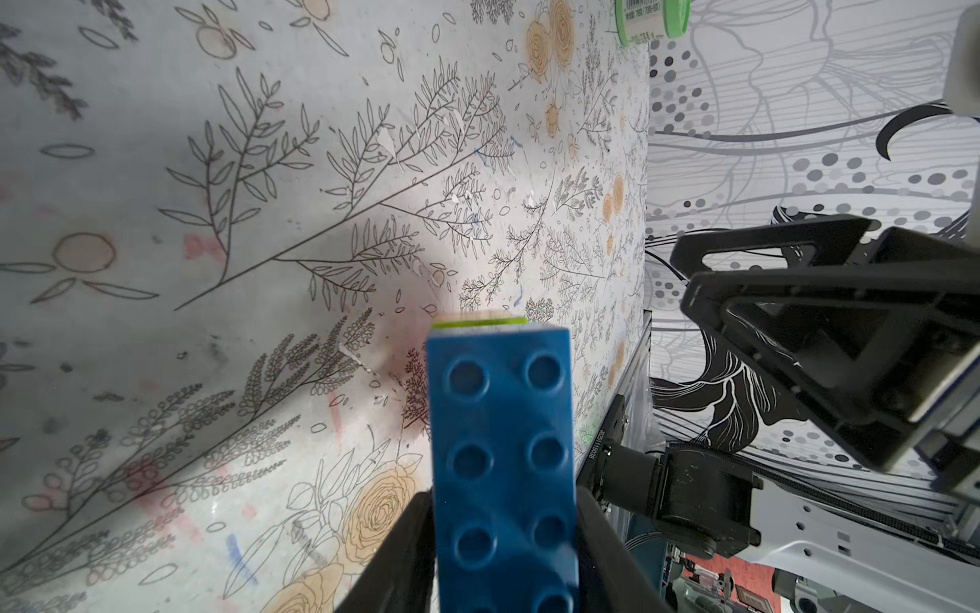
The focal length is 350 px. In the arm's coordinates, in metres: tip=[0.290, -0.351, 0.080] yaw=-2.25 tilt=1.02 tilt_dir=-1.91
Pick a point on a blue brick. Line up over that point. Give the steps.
Blue brick: at (498, 369)
Going straight down, the gripper lands at: (346, 432)
Offset right in the image ≈ -0.010 m (measured in the arm's xy plane; from this camera angle, the point appears right of the landing spot)
Offset up in the image ≈ 0.042 m
Image right, in the arm's axes = (cos(yaw), sin(yaw)) = (cos(-2.25), sin(-2.25)) = (-0.628, -0.778)
Image up, in the arm's axes = (-sin(yaw), cos(yaw)) = (0.778, -0.628)
Move = offset right * image right + offset up * image up = -0.010 * (-0.628, -0.778) + 0.042 * (0.778, -0.628) = (0.039, -0.019) m
New position = tip + move = (0.290, -0.351) + (0.039, -0.019) = (0.329, -0.370) m
Distance to move = sqrt(0.039^2 + (-0.019)^2) = 0.043 m
Lined up before the move (within 0.02 m)? 0.043 >= 0.02, so no
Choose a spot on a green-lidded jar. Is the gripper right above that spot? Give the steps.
Green-lidded jar: at (648, 20)
Going straight down, the gripper lands at: (346, 432)
Offset right in the image ≈ 0.293 m
Offset up in the image ≈ 0.250 m
Image right, in the arm's axes = (cos(yaw), sin(yaw)) = (cos(-2.25), sin(-2.25)) = (-0.628, -0.778)
Image up, in the arm's axes = (-sin(yaw), cos(yaw)) = (0.778, -0.628)
Move = offset right * image right + offset up * image up = 0.293 * (-0.628, -0.778) + 0.250 * (0.778, -0.628) = (0.010, -0.385) m
New position = tip + move = (0.290, -0.351) + (0.010, -0.385) = (0.300, -0.736) m
Distance to move = sqrt(0.010^2 + (-0.385)^2) = 0.385 m
Lined up (within 0.02 m)? 0.385 >= 0.02, so no
